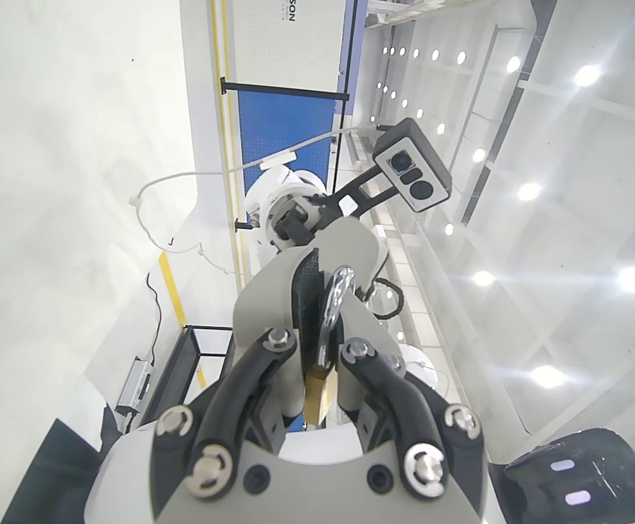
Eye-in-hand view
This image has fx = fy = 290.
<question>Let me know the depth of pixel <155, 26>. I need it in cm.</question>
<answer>The estimated depth of pixel <155, 26> from the camera is 40.4 cm.</answer>
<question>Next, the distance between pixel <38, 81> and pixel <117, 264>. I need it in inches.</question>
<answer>Straight-line distance, pixel <38, 81> to pixel <117, 264>: 8.4 in.</answer>
